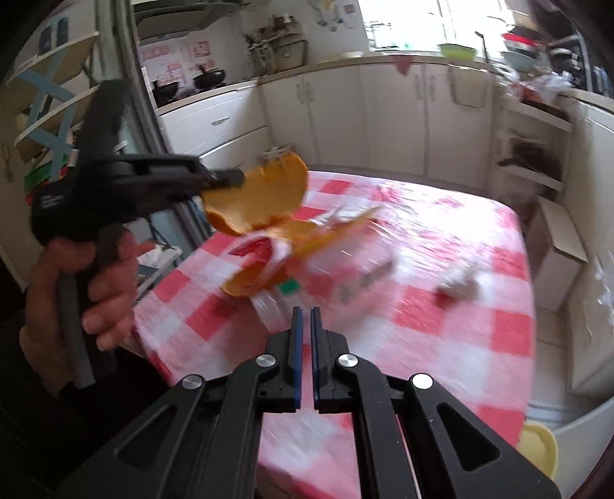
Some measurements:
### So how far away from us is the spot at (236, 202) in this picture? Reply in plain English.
Depth: 19.9 centimetres.

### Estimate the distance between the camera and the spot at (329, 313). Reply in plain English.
24.6 centimetres, roughly.

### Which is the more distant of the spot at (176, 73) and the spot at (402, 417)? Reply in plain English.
The spot at (176, 73), it's more distant.

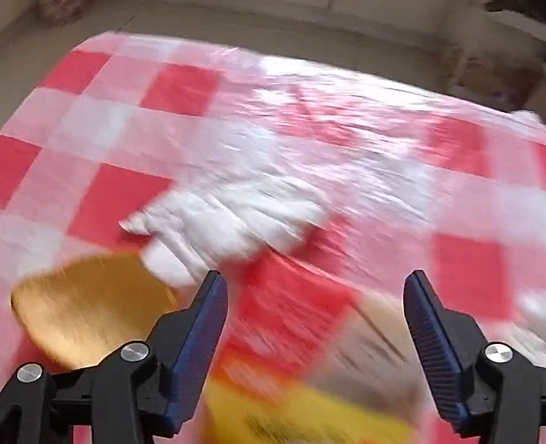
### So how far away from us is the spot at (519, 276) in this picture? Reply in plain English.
Depth: 20.7 centimetres.

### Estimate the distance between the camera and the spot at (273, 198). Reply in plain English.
21.9 centimetres, roughly.

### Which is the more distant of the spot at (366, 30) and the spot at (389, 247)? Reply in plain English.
The spot at (366, 30), it's more distant.

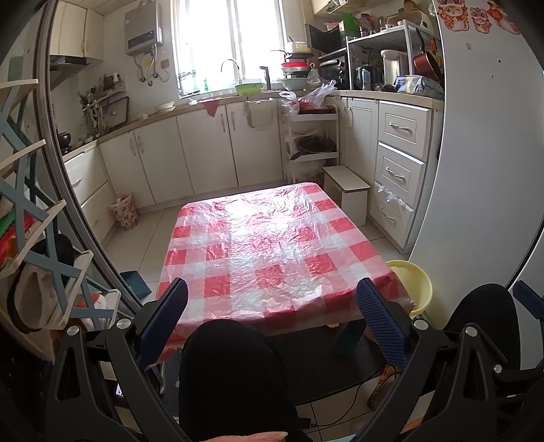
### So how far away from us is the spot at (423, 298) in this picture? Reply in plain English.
Depth: 52.3 centimetres.

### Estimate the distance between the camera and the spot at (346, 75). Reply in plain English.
121.9 centimetres, roughly.

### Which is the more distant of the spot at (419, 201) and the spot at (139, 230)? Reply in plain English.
The spot at (139, 230), it's more distant.

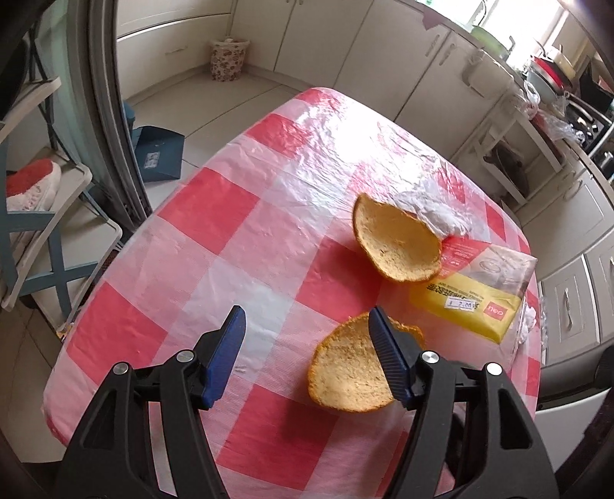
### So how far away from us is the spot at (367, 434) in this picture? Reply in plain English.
Depth: 11.3 centimetres.

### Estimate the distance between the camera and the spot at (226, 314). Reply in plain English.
12.7 centimetres, roughly.

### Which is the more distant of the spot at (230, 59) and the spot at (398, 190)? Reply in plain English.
The spot at (230, 59), it's more distant.

